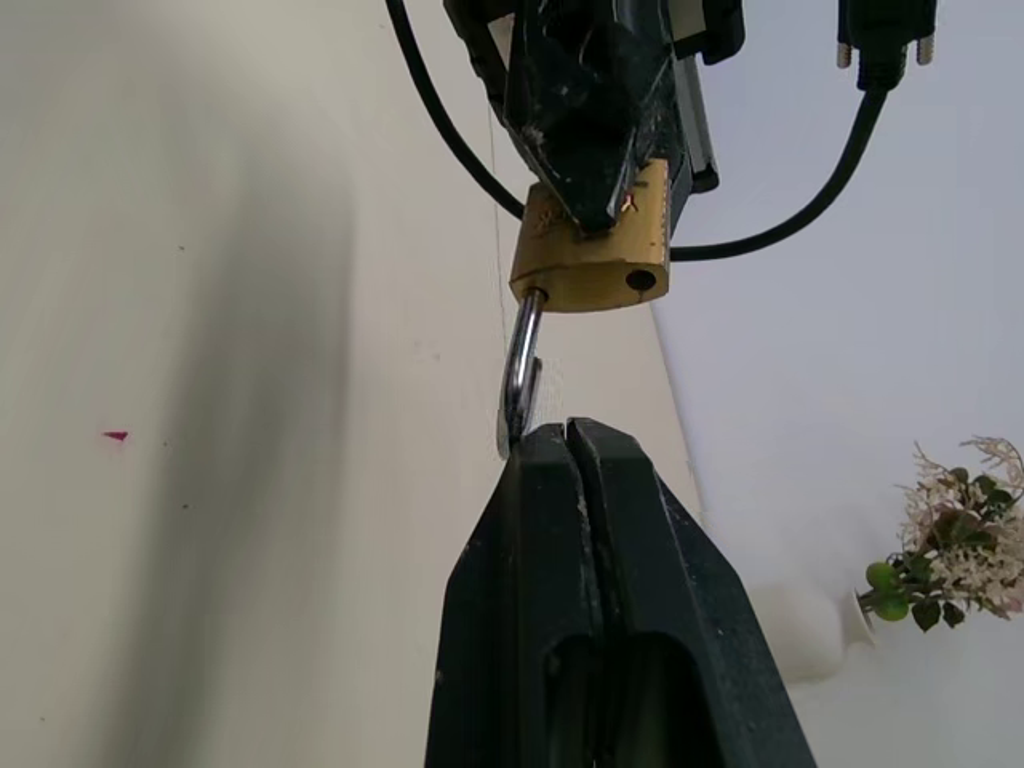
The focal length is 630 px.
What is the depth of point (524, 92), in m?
0.10
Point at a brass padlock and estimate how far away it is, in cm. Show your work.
Pixel: (613, 271)
Opposite edges: (519, 238), (669, 234)
Apparent span = √((669 - 519)² + (238 - 234)²) = 150 px
True span ≈ 2.6 cm
Depth = focal length × true span / apparent span = 630 × 2.6 / 150 = 10.9 cm
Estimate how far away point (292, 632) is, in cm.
22.5
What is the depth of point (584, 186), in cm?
10.2
